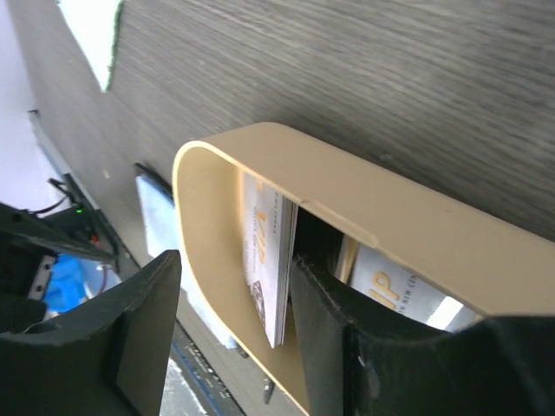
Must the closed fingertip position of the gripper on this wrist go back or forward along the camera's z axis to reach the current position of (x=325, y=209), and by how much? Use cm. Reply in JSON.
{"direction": "back", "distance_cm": 4.4}

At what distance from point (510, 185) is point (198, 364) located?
15.11 inches

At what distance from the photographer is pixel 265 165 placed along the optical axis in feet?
0.40

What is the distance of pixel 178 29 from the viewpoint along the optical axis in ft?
0.66

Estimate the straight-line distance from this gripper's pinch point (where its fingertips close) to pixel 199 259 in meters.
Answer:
0.06

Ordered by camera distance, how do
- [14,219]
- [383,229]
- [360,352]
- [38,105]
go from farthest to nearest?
[38,105], [14,219], [383,229], [360,352]

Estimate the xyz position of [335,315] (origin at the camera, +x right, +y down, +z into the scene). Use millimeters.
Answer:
(12, 23, 83)

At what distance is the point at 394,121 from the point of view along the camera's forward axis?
0.13m

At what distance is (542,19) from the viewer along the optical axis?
9.1cm

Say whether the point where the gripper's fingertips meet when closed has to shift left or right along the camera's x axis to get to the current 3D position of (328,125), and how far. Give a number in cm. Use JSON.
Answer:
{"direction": "right", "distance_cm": 3.7}

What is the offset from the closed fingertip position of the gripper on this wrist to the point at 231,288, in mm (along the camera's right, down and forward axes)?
(-7, 23, 51)

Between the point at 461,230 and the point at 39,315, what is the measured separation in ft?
1.10

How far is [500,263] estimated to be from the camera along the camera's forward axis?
0.296 ft

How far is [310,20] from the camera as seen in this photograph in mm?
137

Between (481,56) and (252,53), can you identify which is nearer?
(481,56)

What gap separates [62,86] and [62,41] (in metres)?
0.08

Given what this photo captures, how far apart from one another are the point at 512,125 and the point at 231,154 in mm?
81

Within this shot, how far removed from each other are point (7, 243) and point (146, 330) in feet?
0.88

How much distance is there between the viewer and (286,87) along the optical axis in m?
0.16

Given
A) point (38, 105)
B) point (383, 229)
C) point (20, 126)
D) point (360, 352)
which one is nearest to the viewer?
point (360, 352)

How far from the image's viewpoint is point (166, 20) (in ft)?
0.68

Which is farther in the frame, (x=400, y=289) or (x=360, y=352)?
(x=400, y=289)

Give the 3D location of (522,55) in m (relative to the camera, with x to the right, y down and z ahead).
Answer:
(0.059, -0.037, 0.096)

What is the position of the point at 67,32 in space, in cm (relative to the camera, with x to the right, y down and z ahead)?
(-20.7, -17.4, 35.1)

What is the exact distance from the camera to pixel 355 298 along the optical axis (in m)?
0.10

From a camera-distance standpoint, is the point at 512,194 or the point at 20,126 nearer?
the point at 512,194

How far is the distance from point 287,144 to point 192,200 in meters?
0.07
